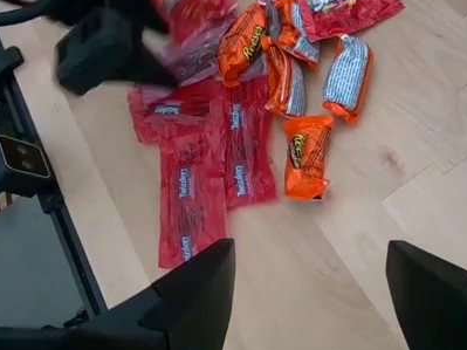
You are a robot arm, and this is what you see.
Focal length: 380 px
Annotating this image, I draw a line starting at the red packet at x=193, y=187 and ending at the gripper. Does it head left or right?
Options: left | right
-> right
Suppose the image were accidentally flipped horizontally. Would the orange candy at x=307, y=129 then show up to the right or left of the red packet at x=193, y=187?
Options: left | right
-> left
